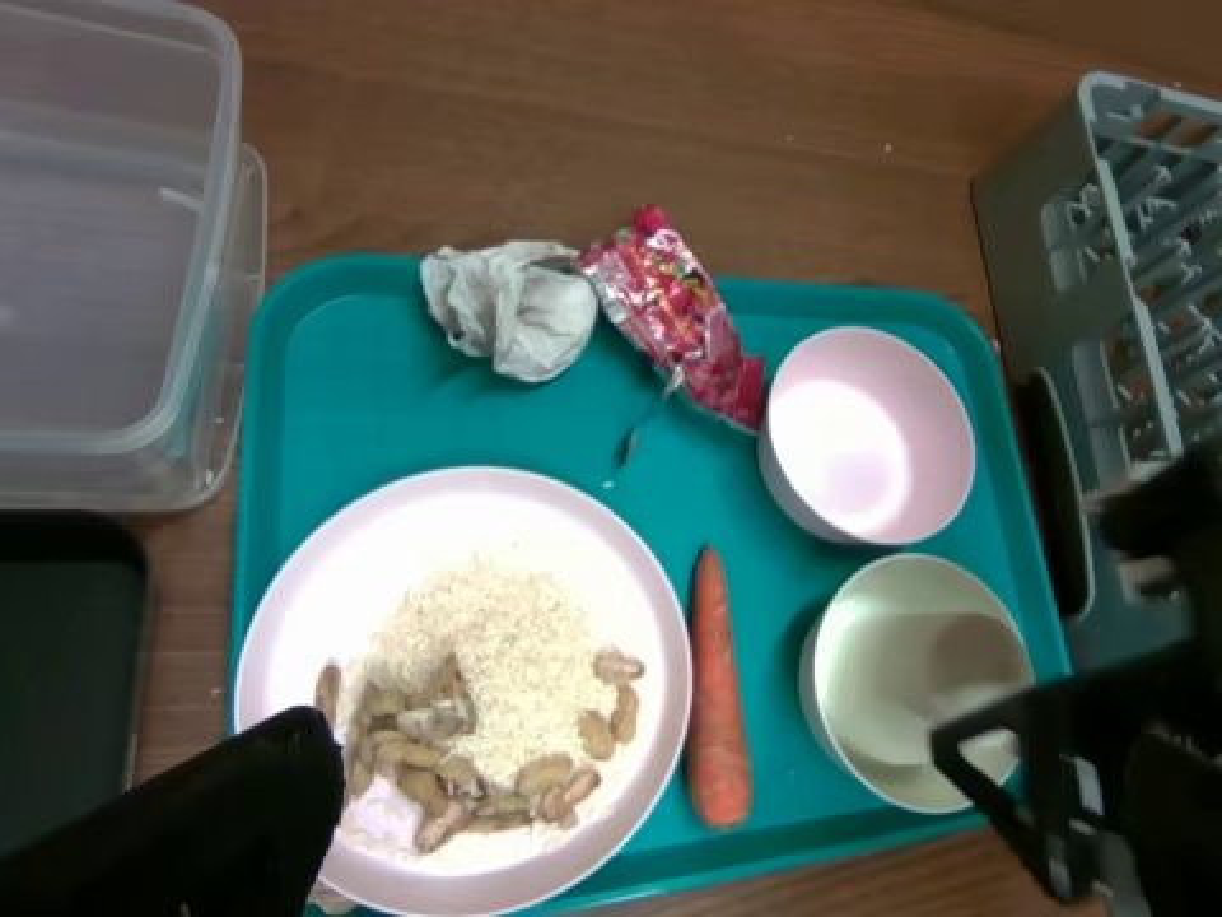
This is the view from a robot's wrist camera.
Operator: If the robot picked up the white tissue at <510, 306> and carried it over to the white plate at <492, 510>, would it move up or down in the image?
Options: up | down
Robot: down
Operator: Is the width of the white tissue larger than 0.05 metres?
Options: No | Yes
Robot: Yes
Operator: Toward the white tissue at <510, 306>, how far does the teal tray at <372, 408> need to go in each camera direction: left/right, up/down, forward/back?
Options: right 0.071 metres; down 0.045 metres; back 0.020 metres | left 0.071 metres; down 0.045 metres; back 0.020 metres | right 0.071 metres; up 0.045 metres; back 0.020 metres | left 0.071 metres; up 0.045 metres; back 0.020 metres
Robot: right 0.071 metres; up 0.045 metres; back 0.020 metres
